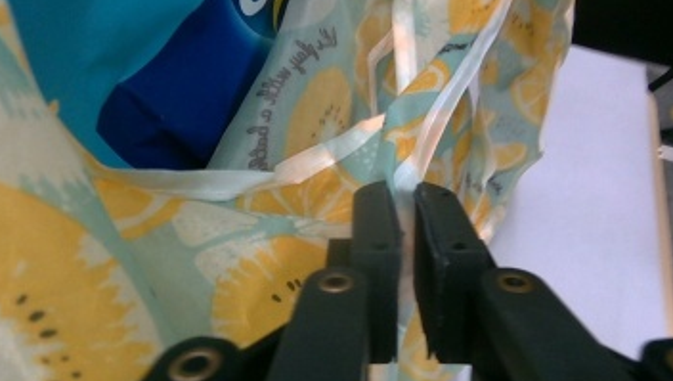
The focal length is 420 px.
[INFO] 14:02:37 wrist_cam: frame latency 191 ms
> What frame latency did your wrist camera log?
The wrist camera logged a frame latency of 191 ms.
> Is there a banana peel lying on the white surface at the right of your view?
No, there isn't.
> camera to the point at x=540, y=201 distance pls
approx. 31.5 cm
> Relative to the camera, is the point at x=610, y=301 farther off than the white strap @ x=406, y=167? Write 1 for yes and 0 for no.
1
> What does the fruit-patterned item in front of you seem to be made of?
It seems to be made of thin fabric.
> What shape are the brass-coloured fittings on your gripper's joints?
Round, like rings.
